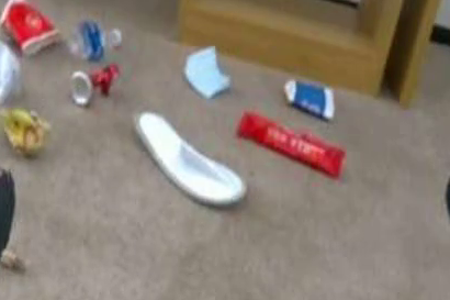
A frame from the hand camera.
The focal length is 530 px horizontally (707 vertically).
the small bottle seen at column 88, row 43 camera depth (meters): 1.258
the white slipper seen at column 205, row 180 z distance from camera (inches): 37.2
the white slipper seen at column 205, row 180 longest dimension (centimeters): 24.2
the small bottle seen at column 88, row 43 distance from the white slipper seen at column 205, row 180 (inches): 19.1
